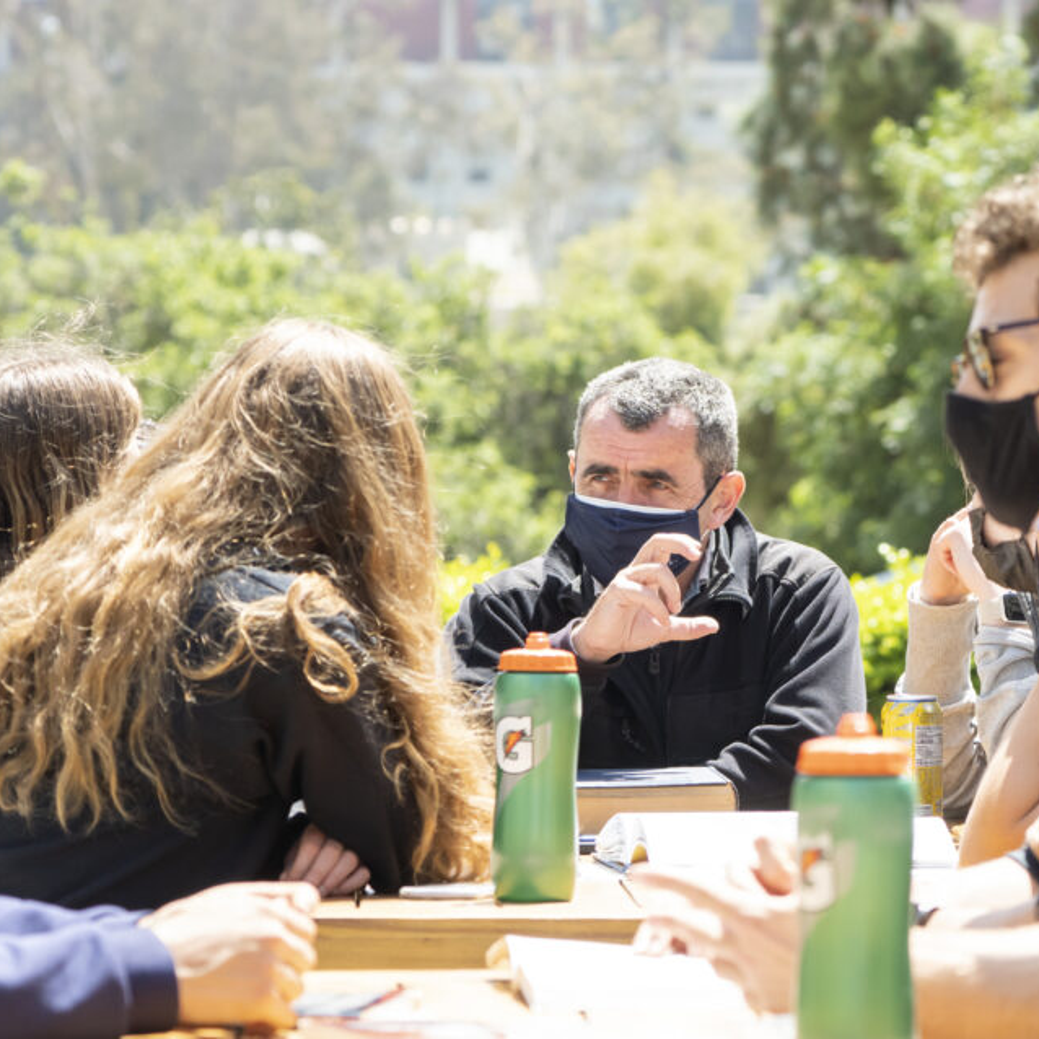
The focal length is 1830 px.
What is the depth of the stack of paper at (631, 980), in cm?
221.9
